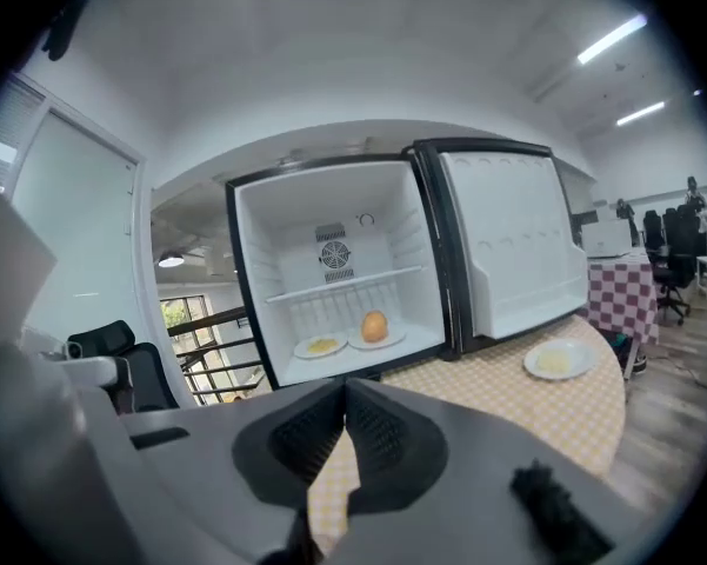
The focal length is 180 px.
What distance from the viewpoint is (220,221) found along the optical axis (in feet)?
11.033

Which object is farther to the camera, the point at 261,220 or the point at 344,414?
the point at 261,220

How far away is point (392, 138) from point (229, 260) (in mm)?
4587

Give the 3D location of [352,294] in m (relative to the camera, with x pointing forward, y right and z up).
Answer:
(0.536, -0.003, -0.037)

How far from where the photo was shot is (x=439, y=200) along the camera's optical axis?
30.4cm

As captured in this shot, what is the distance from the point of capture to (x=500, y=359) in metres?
0.293

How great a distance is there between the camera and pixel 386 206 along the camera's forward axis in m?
0.485

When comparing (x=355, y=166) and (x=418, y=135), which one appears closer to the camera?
(x=355, y=166)

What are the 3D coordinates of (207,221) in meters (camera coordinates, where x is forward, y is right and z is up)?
(3.184, -3.225, 1.385)

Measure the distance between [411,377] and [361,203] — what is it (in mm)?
453

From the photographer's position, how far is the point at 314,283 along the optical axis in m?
0.513

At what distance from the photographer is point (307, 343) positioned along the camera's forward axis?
0.477m

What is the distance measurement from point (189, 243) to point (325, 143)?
3.904 m

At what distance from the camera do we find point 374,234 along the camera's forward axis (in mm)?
538

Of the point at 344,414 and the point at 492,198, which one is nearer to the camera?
the point at 344,414

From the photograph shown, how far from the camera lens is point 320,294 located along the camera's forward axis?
0.522 metres

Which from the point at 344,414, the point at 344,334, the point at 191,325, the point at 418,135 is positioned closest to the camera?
the point at 344,414

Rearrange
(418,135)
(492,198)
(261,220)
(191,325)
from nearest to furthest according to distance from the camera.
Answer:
1. (492,198)
2. (261,220)
3. (191,325)
4. (418,135)

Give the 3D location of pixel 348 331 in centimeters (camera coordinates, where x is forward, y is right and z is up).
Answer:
(51.6, -1.4, -14.5)

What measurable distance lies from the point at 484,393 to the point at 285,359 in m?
0.396

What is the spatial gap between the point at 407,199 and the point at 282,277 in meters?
0.388

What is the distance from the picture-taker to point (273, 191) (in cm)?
33.1

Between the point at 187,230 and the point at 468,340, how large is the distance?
4950mm
